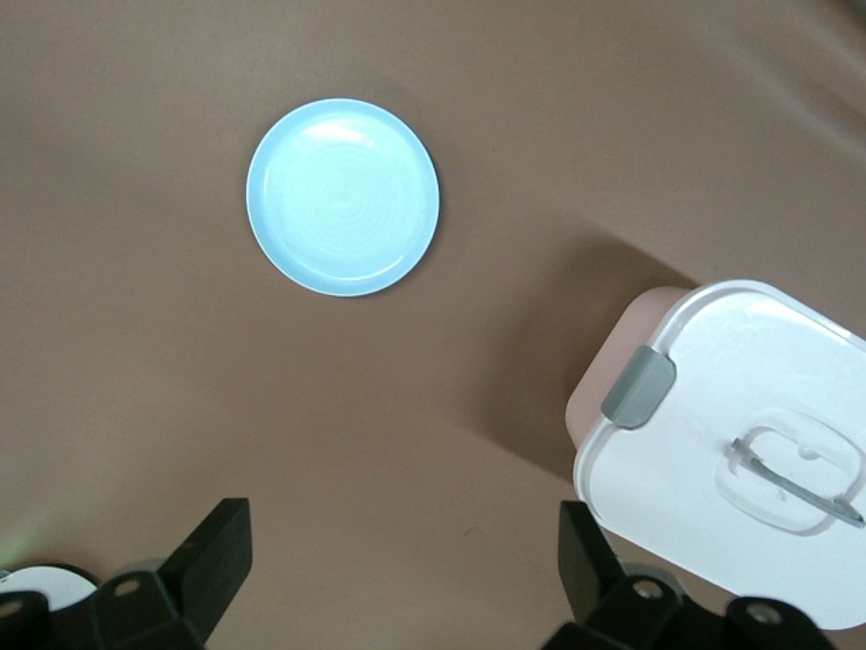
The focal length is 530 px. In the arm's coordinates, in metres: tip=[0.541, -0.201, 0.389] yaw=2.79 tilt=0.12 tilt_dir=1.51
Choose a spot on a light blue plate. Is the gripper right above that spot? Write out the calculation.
Light blue plate: at (341, 182)
Going straight down, the gripper lands at: (413, 313)
Offset right in the image ~ -0.068 m
Offset up in the image ~ 0.133 m
Image right, in the arm's axes = (cos(yaw), sin(yaw)) = (cos(2.79), sin(2.79)) = (-0.939, 0.344)
Image up, in the arm's axes = (-sin(yaw), cos(yaw)) = (-0.344, -0.939)
Move = offset right * image right + offset up * image up = -0.068 * (-0.939, 0.344) + 0.133 * (-0.344, -0.939) = (0.018, -0.148) m
New position = tip + move = (0.541, -0.201) + (0.018, -0.148) = (0.559, -0.349) m
Distance to move = sqrt(0.018**2 + (-0.148)**2) = 0.149 m
Lined up (within 0.02 m)? 0.149 >= 0.02, so no
